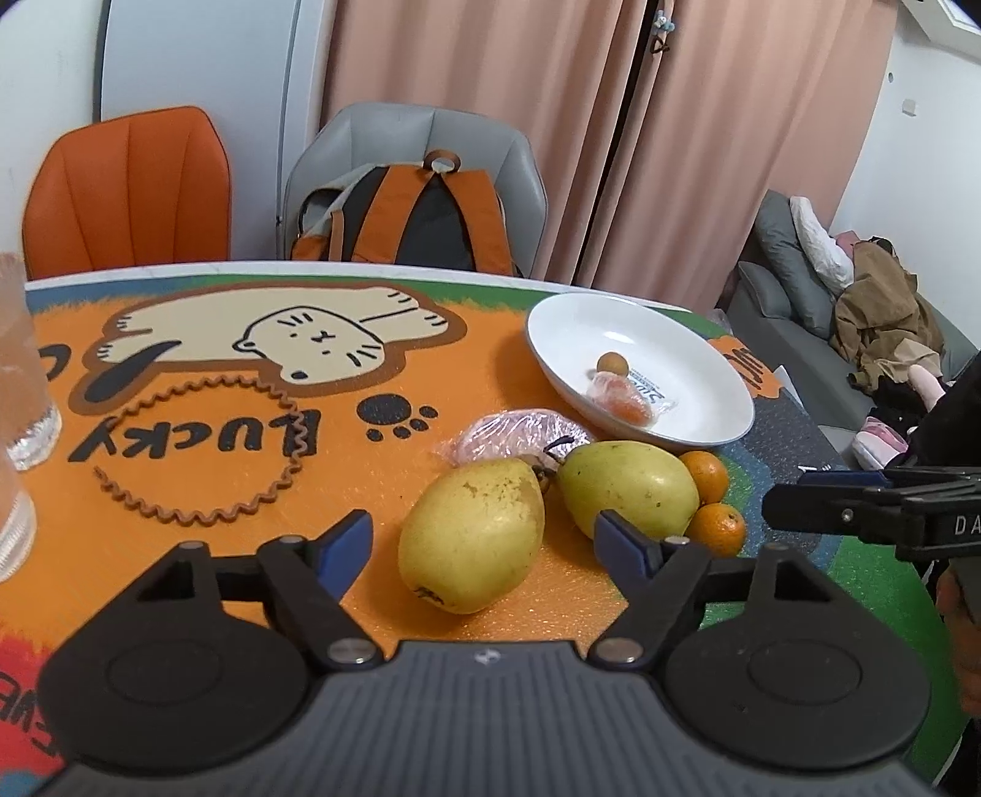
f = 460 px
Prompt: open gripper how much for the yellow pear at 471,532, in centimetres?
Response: Approx. 5.7 cm

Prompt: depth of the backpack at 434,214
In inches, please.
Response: Approx. 27.3 in

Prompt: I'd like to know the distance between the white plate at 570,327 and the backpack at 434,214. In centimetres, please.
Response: Approx. 41.0 cm

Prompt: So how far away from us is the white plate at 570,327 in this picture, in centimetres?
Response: Approx. 40.4 cm

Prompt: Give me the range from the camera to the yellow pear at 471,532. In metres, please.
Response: Approx. 0.179 m

